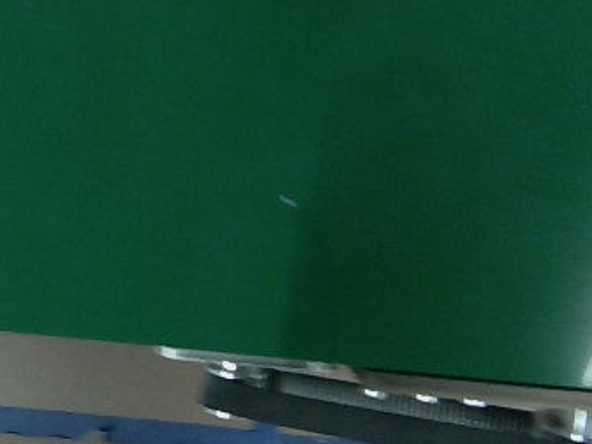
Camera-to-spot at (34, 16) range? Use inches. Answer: The spot at (34, 16) sits about 8.1 inches away.
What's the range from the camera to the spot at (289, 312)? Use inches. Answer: 8.6 inches or so.
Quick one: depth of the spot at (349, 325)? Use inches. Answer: Its depth is about 8.7 inches.
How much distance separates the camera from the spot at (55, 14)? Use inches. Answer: 8.2 inches from the camera.
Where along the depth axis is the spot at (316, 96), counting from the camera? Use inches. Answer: 8.5 inches or so.
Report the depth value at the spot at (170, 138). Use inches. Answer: The depth is 8.4 inches.
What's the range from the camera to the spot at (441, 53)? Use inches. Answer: It's 8.5 inches away.
